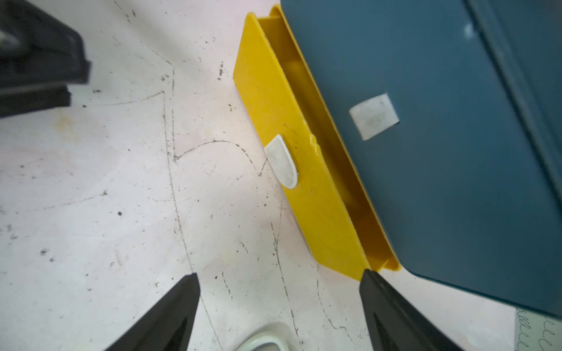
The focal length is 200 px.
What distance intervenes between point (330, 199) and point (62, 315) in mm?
179

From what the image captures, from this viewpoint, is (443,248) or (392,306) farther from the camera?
(443,248)

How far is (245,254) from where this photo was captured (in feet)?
0.55

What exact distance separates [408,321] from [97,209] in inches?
7.27

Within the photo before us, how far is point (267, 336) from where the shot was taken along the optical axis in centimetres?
15.5

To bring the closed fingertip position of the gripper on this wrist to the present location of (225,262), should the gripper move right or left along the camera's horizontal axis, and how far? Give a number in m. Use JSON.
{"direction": "left", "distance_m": 0.044}

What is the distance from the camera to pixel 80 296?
0.412 ft

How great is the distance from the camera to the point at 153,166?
15.4 centimetres

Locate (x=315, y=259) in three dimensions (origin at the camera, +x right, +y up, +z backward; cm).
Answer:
(3.4, -7.5, -18.2)

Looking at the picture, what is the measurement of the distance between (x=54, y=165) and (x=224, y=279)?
13.9cm

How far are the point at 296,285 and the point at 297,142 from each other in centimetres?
12.4

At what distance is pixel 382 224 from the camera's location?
0.13m

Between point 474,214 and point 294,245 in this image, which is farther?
point 294,245

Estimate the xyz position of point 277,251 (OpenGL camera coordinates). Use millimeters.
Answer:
(-1, -68, -179)

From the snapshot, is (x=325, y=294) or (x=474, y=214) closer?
(x=474, y=214)

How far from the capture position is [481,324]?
0.27 metres

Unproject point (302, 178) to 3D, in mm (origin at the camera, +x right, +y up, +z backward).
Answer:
(18, -5, -149)

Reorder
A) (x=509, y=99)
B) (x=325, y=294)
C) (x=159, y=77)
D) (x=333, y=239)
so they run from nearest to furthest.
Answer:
(x=509, y=99) < (x=333, y=239) < (x=159, y=77) < (x=325, y=294)

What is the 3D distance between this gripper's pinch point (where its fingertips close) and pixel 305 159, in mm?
73

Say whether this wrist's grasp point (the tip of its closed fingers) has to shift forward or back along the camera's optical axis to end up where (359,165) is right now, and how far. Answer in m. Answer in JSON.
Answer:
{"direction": "forward", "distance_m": 0.029}

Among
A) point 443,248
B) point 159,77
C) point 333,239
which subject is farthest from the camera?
point 159,77

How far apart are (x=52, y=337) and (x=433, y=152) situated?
229 millimetres

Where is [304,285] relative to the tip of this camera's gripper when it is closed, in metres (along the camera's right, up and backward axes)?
(0.023, -0.048, -0.087)

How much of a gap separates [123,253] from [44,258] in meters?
0.04

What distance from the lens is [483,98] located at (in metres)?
0.07

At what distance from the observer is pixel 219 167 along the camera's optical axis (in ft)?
0.57

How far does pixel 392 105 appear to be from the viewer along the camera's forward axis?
0.09 m
